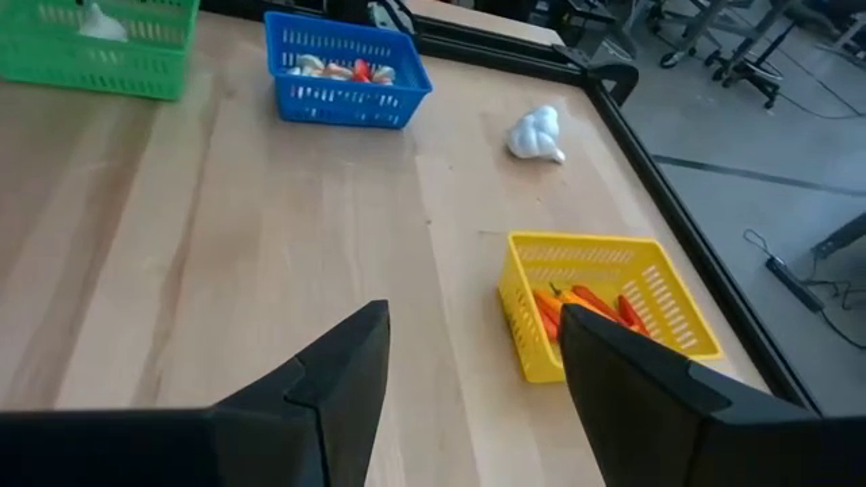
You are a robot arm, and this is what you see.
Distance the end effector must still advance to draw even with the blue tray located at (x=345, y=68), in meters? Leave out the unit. 0.415
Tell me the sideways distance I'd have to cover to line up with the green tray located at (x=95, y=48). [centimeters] 27.8 left
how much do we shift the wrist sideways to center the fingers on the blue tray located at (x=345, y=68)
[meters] 0.107 left
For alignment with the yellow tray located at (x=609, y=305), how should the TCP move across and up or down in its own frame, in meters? 0.147 right / 0.133 down
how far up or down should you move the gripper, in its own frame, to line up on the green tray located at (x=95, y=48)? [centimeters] 8.2 up
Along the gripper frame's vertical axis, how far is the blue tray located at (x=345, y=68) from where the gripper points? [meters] 0.070 up
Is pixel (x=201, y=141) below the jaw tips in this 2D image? no
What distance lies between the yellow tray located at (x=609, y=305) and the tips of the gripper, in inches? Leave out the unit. 12.7
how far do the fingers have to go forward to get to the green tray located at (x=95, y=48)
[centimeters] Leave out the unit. 27.9
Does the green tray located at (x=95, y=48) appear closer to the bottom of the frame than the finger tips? no
